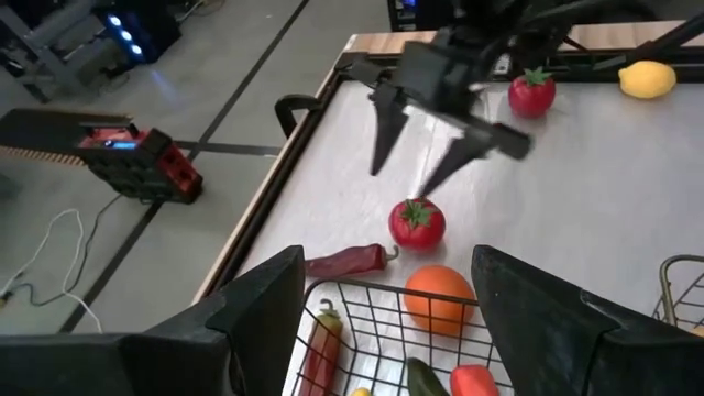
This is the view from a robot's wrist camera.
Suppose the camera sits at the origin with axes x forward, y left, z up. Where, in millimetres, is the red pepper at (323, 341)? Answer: (389, 35, -153)
